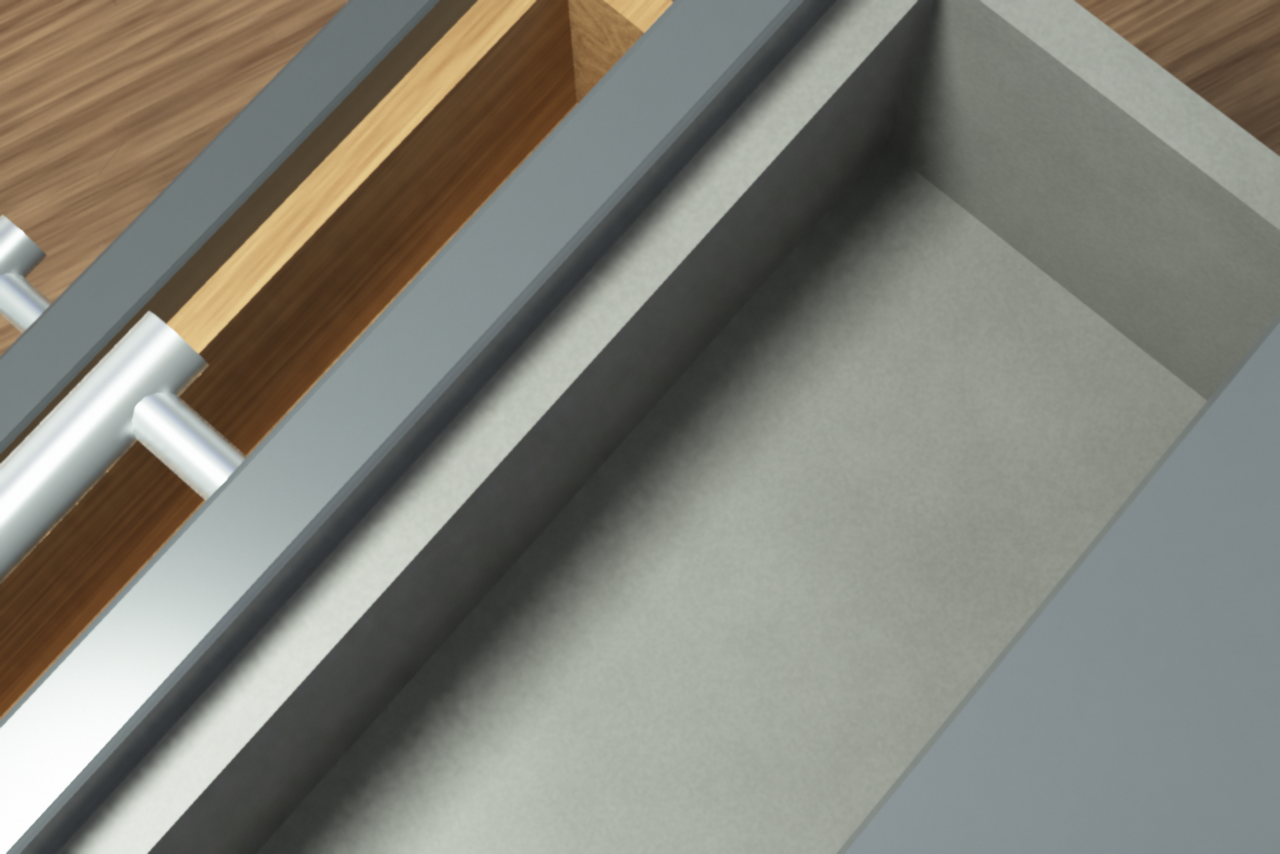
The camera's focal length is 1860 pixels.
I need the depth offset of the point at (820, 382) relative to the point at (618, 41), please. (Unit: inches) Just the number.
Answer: -2.3
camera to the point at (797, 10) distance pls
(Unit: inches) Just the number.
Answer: 9.0
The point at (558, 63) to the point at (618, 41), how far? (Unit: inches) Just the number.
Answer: 1.0
